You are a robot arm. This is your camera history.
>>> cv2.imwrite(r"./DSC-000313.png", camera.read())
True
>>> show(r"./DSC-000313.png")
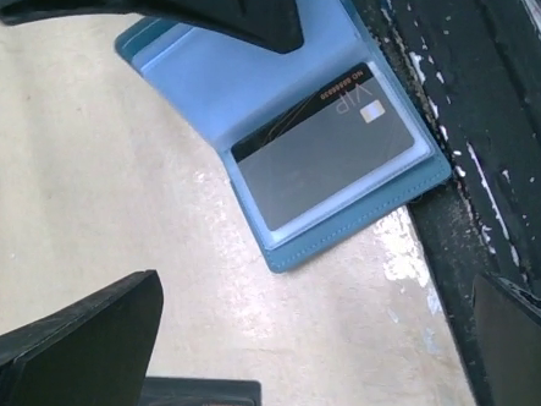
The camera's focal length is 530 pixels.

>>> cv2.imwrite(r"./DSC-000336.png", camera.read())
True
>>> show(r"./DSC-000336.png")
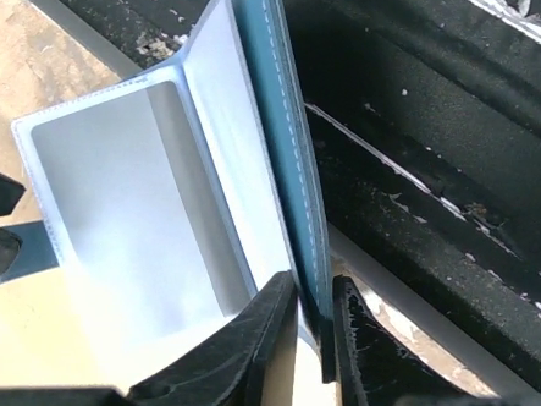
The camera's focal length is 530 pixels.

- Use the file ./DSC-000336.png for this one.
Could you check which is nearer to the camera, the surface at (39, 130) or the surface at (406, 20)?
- The surface at (406, 20)
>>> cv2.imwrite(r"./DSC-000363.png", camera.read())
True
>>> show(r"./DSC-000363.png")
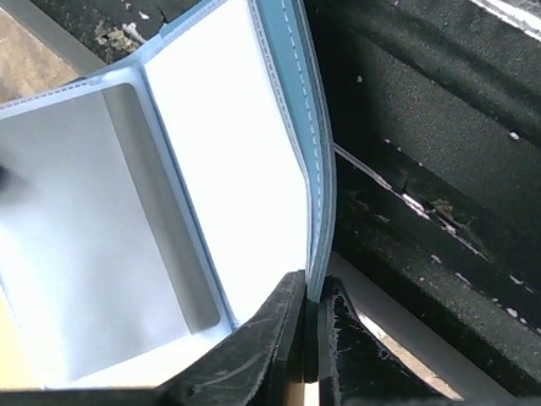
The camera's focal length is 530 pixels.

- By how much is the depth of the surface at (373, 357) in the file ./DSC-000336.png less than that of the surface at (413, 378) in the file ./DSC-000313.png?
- 0.157 m
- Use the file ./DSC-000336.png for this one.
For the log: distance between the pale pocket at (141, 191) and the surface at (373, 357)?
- 0.108 m
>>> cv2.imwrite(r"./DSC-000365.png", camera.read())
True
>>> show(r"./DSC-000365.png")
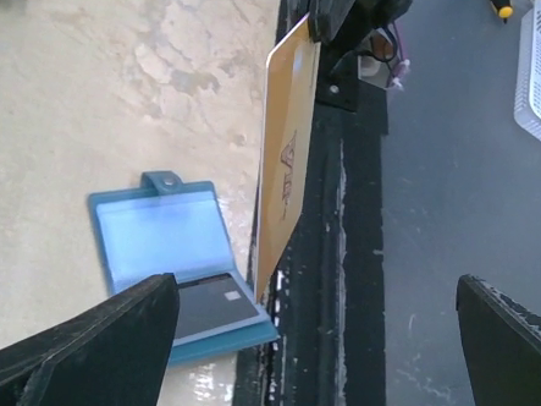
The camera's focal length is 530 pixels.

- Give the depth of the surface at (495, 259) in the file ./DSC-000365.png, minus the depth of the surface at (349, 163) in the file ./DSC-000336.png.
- 0.424 m
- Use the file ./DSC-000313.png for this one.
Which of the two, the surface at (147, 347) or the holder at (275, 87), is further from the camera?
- The holder at (275, 87)
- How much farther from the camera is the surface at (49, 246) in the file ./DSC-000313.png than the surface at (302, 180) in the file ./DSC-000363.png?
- 0.203 m
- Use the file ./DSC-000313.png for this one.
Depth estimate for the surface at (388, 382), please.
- 0.247 m
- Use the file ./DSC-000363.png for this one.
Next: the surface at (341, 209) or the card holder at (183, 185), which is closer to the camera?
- The surface at (341, 209)
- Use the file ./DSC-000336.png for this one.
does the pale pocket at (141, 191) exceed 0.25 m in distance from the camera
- No
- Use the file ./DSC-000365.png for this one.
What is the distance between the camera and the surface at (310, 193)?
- 0.516 m
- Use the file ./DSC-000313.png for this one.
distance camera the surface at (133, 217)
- 0.315 m
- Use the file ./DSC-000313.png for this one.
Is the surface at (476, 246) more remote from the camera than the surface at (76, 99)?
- No
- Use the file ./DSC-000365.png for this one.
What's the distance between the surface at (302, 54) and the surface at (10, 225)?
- 0.314 m
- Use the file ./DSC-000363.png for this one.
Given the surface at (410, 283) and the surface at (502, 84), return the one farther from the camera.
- The surface at (410, 283)
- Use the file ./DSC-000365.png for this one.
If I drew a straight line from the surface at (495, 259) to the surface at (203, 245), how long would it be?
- 0.348 m
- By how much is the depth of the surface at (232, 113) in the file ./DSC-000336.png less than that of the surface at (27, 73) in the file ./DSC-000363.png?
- 0.073 m
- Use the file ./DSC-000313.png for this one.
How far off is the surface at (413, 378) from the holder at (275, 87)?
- 0.159 m
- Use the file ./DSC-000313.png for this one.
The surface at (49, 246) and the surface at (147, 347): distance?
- 0.217 m
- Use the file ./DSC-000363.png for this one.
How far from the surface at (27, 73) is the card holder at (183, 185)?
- 0.093 m
